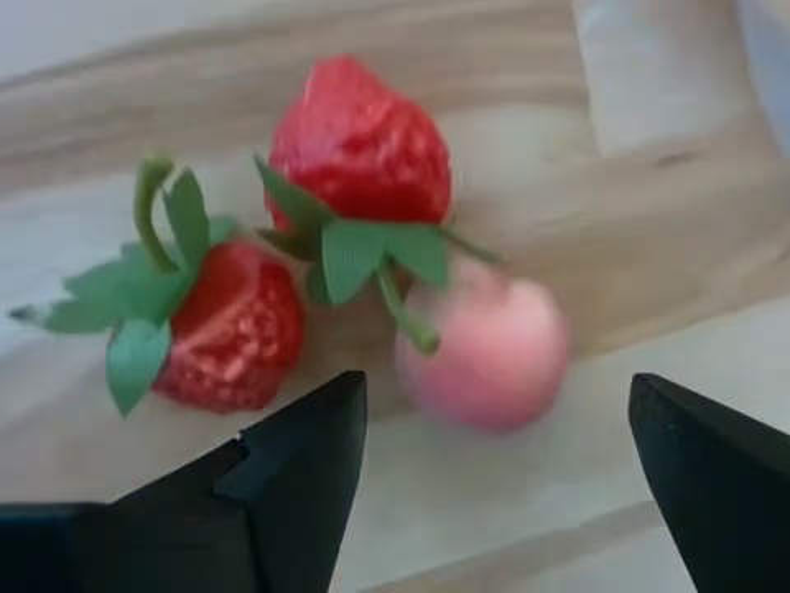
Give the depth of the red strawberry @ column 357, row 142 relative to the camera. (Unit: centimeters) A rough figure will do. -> 8 centimeters
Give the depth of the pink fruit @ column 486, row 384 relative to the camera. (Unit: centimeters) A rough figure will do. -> 10 centimeters
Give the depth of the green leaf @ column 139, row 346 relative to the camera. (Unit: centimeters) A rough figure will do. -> 8 centimeters
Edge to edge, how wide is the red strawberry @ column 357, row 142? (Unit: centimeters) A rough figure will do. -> 3 centimeters
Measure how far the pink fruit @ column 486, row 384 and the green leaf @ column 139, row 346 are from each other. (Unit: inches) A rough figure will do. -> 2 inches
